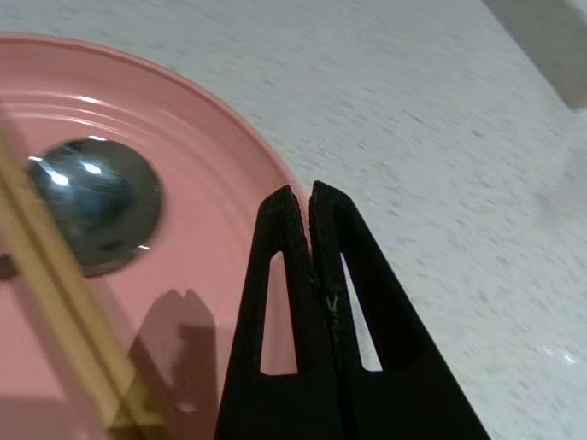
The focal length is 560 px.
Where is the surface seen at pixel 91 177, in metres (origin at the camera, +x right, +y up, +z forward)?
(-0.069, 0.014, 0.187)

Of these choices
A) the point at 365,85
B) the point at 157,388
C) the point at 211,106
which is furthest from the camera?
the point at 365,85

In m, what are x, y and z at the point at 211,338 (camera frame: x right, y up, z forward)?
(-0.027, -0.039, 0.181)

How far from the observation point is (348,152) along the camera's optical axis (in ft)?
0.859

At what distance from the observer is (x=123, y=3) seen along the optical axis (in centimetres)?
27.3

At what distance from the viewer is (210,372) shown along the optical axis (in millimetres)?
174

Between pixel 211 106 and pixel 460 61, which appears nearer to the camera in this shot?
pixel 211 106

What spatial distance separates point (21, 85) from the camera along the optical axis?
20.2 centimetres

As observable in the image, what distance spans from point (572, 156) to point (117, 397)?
0.265 m

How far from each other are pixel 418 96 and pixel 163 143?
0.490 feet

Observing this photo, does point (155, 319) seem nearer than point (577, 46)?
Yes

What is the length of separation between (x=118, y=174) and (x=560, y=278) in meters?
0.198

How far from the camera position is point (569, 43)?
32.2 cm

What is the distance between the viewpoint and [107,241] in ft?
0.592

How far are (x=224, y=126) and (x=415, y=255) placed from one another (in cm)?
9.8

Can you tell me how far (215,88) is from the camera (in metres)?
0.259

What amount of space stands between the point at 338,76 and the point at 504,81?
103mm

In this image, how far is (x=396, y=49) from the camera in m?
0.314

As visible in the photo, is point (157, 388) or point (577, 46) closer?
point (157, 388)

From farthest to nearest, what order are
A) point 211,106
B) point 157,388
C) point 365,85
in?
point 365,85, point 211,106, point 157,388

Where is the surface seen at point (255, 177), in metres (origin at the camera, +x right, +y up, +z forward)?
(-0.015, 0.016, 0.208)

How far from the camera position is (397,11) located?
33.4 cm

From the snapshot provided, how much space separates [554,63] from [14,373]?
0.319 m
